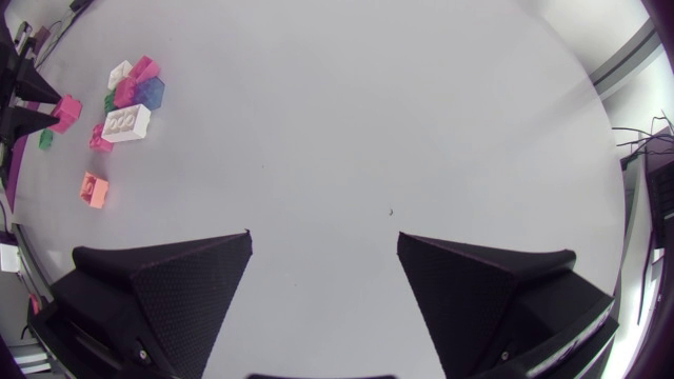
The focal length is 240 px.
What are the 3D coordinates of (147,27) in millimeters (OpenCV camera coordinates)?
(-287, -238, 243)

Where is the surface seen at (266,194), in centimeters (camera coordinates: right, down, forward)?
(-4.8, 1.3, 18.4)

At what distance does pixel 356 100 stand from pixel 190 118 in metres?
0.16

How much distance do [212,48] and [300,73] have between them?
4.59 inches

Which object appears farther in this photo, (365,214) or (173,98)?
(173,98)

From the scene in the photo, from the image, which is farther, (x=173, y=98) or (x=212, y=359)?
(x=173, y=98)

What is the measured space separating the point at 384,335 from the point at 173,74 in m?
0.34

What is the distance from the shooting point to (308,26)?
22.8 cm

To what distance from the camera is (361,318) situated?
0.532 ft

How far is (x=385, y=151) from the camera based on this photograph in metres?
0.19

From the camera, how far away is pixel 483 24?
24.6 centimetres

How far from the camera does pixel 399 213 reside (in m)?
0.18

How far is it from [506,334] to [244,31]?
12.42 inches

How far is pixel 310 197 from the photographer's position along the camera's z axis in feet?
0.60

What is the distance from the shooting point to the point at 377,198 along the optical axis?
18.4 cm

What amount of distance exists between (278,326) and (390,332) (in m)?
0.09

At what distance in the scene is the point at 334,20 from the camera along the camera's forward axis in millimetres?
231

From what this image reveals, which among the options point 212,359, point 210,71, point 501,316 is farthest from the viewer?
point 210,71

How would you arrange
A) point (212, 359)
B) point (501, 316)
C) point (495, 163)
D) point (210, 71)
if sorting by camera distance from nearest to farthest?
point (501, 316) → point (212, 359) → point (495, 163) → point (210, 71)

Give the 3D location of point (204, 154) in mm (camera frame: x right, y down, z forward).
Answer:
(-109, -20, 191)

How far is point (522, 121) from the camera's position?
0.21 meters

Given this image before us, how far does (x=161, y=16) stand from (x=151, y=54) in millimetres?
98

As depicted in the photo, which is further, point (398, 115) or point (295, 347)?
point (398, 115)
